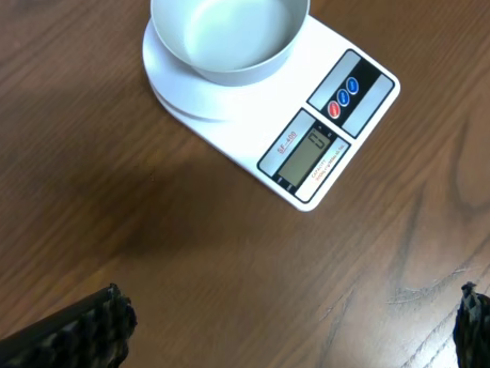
sideways alignment to the scale at pixel [289, 124]: Left: 5 millimeters
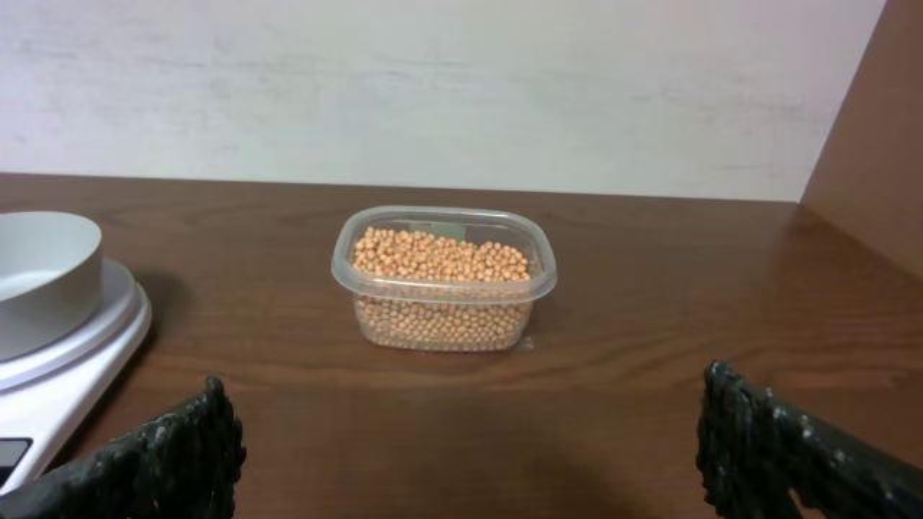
sideways alignment to the bowl at pixel [49, 240]: Left: 284 millimeters
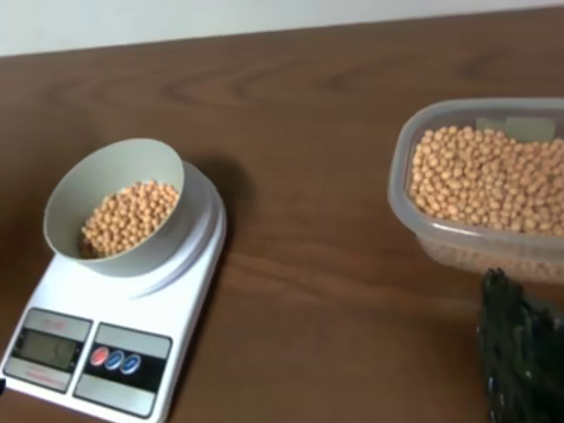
sideways alignment to the blue button at pixel [117, 357]: Left: 75 millimeters
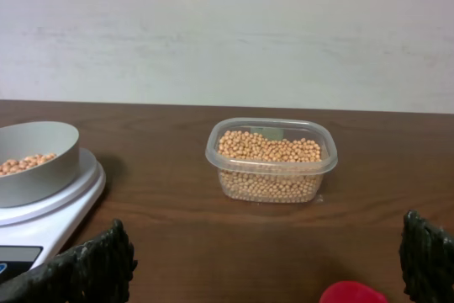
sideways alignment to the red scoop at pixel [347, 287]: Right: 71 millimeters
